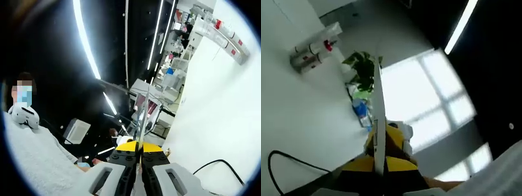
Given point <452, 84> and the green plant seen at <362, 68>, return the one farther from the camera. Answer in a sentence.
I think point <452, 84>.
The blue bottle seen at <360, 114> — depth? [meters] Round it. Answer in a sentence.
I'd estimate 0.96 m.
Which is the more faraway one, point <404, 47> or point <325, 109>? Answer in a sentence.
I'd go with point <404, 47>.
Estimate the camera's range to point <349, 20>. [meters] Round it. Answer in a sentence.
It's 2.83 m away.
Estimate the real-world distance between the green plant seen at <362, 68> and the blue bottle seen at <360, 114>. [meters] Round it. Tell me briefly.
About 0.39 m, straight-line.
